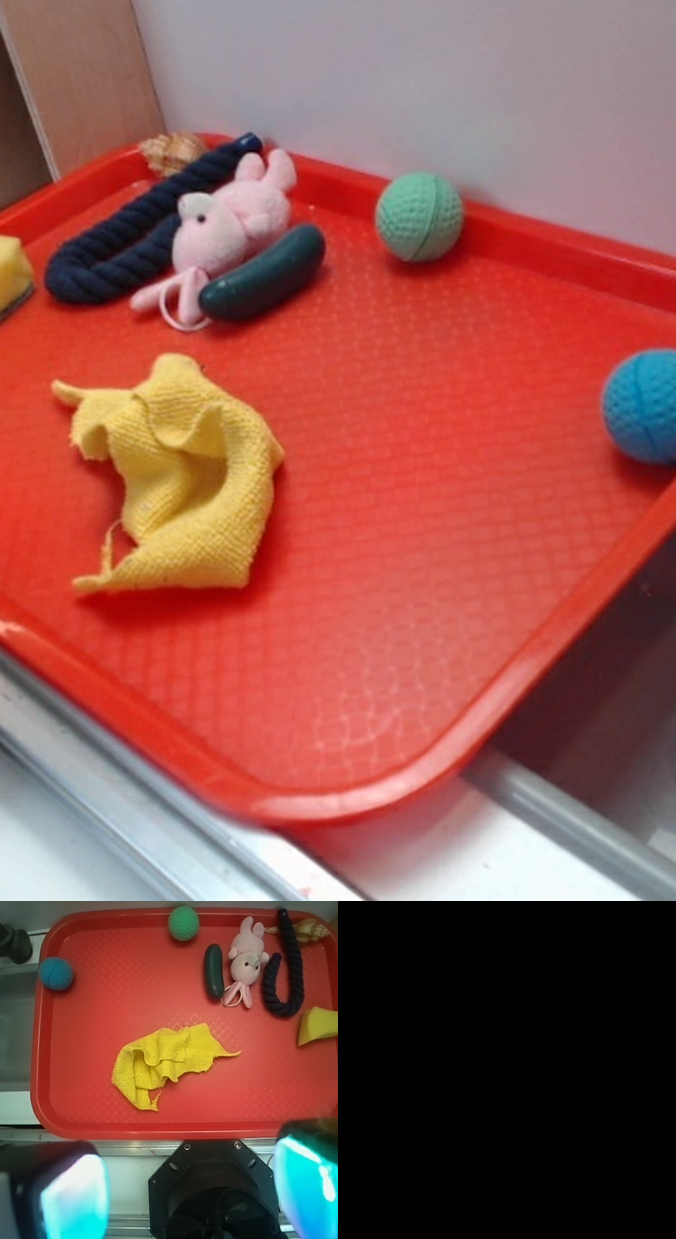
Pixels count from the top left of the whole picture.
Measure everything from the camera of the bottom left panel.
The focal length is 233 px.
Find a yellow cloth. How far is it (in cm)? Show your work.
Pixel: (161, 1065)
Endpoints: (121, 1091), (209, 1031)
Apparent size = sqrt((209 - 121)^2 + (1091 - 1031)^2) = 107 px
Actual size: about 12.0 cm
Distance from the camera = focal length * actual size / apparent size = 233 * 12.0 / 107 = 26.1 cm
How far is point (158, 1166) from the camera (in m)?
0.266
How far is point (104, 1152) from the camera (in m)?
0.265
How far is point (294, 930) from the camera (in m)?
0.287
